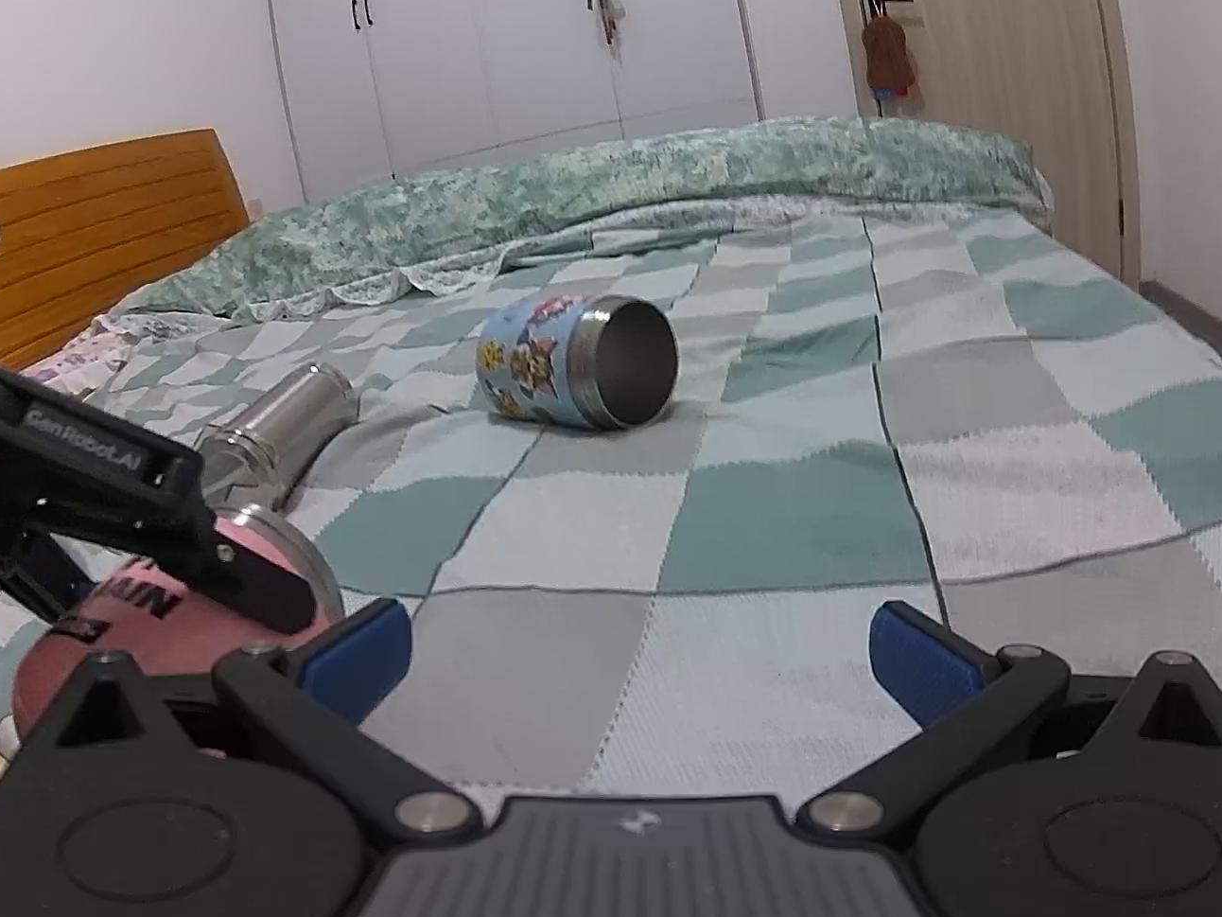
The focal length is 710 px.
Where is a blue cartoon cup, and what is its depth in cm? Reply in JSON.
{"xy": [579, 362], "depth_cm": 37.8}
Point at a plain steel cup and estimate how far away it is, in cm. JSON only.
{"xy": [281, 433], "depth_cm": 39.1}
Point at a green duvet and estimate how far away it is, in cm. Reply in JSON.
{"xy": [642, 183], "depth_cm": 98.0}
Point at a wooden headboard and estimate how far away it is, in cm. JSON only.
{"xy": [92, 230], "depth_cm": 135.8}
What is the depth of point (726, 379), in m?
0.439
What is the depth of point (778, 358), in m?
0.456
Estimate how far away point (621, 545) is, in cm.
28.4
